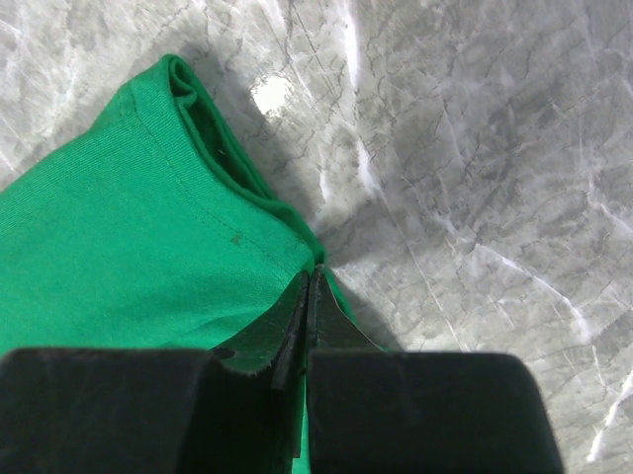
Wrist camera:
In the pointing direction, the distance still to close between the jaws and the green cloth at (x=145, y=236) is 20 millimetres.
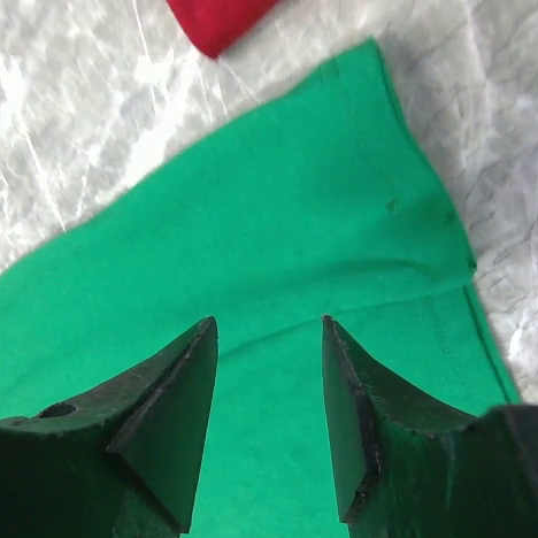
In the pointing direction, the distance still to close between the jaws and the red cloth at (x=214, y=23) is 98 millimetres.
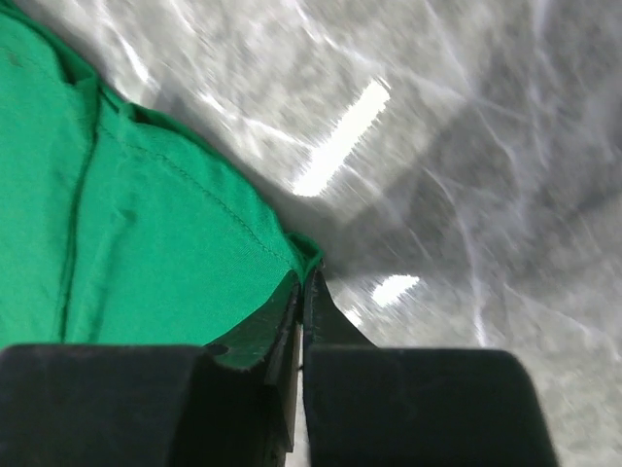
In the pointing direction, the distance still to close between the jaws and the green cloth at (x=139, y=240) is 32 millimetres.
